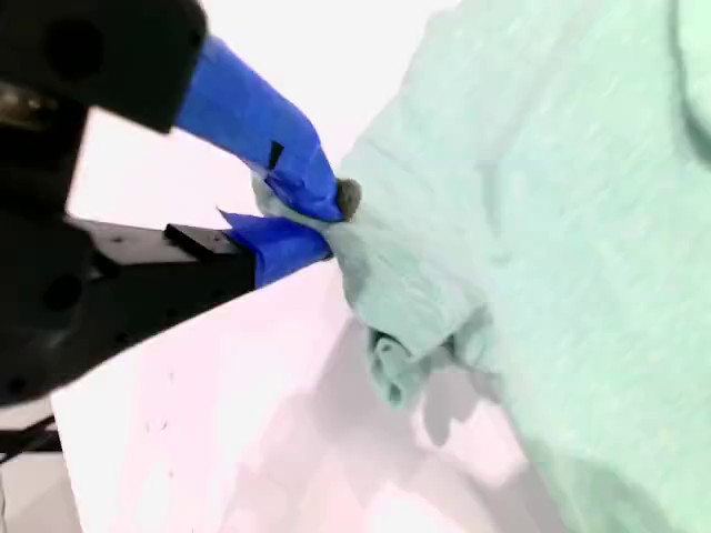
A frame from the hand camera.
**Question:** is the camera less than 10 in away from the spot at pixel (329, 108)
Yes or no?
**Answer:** Yes.

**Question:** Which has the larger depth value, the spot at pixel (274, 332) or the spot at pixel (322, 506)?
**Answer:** The spot at pixel (274, 332) is more distant.

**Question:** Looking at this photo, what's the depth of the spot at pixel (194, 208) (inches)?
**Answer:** Its depth is about 10.8 in.

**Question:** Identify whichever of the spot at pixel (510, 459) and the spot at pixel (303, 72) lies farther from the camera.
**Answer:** The spot at pixel (303, 72).

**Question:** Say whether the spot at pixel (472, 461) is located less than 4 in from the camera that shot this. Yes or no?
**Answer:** No.

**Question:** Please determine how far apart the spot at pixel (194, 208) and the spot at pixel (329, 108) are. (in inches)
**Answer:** They're about 4.3 in apart.

